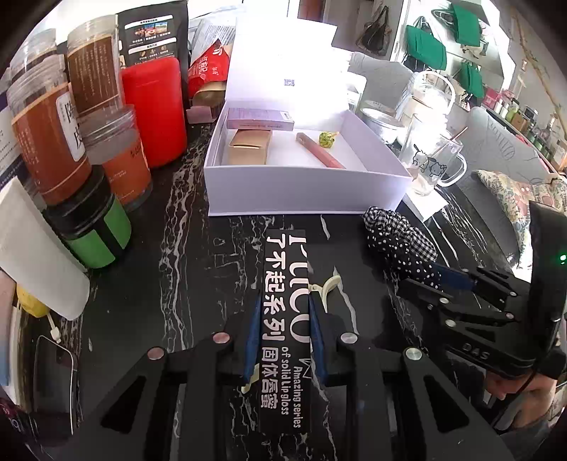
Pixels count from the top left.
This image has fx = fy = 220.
**If you stretched a string from the long black lip-gloss box at <284, 319> straight to the small green trinket at <327, 138>, how long would it be? (in mm) Format: JSON**
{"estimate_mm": 293}

**Please report the distance between the lens and the small green trinket at <327, 138>. (in mm) Format: JSON**
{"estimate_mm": 309}

**Work out how far the surface at <268, 113> is from the camera's viewpoint. (in mm) Format: JSON**
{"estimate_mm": 266}

**Estimate the camera's range to the red canister at <154, 114>. (in mm) Format: JSON**
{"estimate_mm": 200}

**Based on this photo, what's the distance between the open white box at <305, 192> and the purple carton at <260, 119>? (in mm) Format: JSON**
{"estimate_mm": 127}

**At what distance from the camera does the long black lip-gloss box at <284, 319> appear? (in mm) Format: JSON**
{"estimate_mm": 103}

